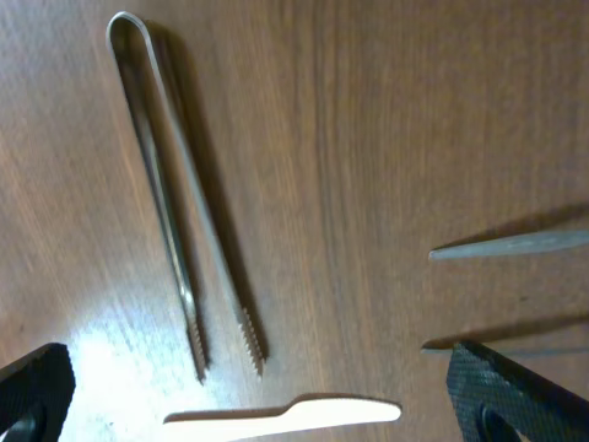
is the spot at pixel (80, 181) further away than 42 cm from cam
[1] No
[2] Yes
1
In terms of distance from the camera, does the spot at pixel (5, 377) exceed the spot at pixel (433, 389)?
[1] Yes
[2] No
2
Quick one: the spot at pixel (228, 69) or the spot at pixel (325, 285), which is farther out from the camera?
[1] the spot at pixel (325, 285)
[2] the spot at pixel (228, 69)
1
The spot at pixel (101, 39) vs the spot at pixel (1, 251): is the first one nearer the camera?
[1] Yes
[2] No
1
